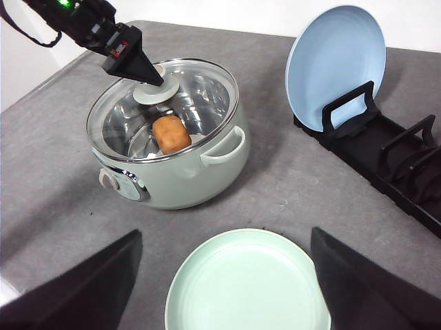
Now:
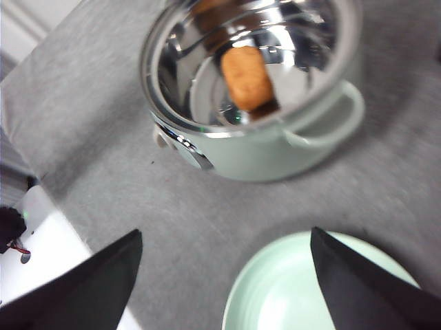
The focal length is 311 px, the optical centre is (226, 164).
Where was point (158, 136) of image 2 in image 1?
[104, 177]
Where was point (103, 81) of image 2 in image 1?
[42, 158]
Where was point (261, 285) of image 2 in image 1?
[194, 282]
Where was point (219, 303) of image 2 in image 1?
[159, 309]
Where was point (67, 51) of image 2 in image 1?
[5, 139]
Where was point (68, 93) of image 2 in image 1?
[6, 170]
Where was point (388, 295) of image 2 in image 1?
on the gripper
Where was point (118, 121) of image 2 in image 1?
[58, 186]
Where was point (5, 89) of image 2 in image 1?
out of view
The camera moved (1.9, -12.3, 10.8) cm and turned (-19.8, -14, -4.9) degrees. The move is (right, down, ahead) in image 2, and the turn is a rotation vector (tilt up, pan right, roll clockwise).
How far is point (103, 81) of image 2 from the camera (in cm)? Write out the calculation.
Same point in image 1: (42, 158)
Lens distortion: small
Without the rotation = (42, 158) rotated by (19.8, 14, 4.9) degrees = (130, 39)
Disparity in y = 39 - 81 = -42 px
Pixels from centre = 39 - 164 = -125 px
Depth = (focal length × move down - pixels from centre × move ahead) / disparity = (311 × (-12.3) - (-125) × 10.8) / (-42) = (-3825.3 - (-1350)) / (-42) = -2475.3 / (-42) = 58.9 cm
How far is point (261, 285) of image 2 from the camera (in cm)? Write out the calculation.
Same point in image 1: (194, 282)
Lens distortion: small
Without the rotation = (194, 282) rotated by (19.8, 14, 4.9) degrees = (266, 169)
Disparity in y = 169 - 285 = -116 px
Pixels from centre = 169 - 164 = 5 px
Depth = (focal length × move down - pixels from centre × move ahead) / disparity = (311 × (-12.3) - 5 × 10.8) / (-116) = (-3825.3 - 54) / (-116) = -3879.3 / (-116) = 33.4 cm
